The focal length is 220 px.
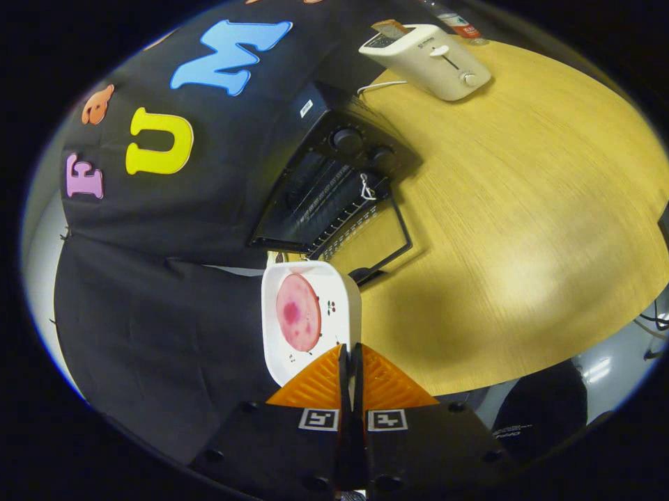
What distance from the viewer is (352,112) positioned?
0.23 m

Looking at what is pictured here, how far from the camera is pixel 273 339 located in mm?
233

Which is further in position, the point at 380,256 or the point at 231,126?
the point at 231,126

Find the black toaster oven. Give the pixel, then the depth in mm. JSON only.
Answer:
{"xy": [325, 149], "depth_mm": 255}

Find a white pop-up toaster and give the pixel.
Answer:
(428, 59)

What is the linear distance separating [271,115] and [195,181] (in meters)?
0.40

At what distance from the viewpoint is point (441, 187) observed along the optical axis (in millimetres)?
274

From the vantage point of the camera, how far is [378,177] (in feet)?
1.03

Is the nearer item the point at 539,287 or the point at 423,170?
the point at 539,287

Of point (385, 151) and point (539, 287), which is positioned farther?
point (385, 151)

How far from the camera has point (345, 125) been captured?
228mm

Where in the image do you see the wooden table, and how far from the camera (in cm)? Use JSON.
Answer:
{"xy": [533, 209], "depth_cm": 16.1}

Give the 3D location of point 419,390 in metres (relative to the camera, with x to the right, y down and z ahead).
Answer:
(0.037, 0.075, 0.078)

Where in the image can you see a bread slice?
(389, 28)

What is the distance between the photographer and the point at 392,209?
1.130 ft

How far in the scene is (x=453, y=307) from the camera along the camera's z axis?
228 millimetres

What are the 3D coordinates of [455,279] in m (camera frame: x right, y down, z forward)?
(0.141, 0.039, 0.235)

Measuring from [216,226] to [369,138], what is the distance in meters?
0.87

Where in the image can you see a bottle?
[460,24]

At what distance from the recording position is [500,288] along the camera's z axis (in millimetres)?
184

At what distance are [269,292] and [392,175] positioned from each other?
0.25 meters

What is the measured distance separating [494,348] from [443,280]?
4.64 inches

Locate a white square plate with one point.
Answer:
(334, 296)
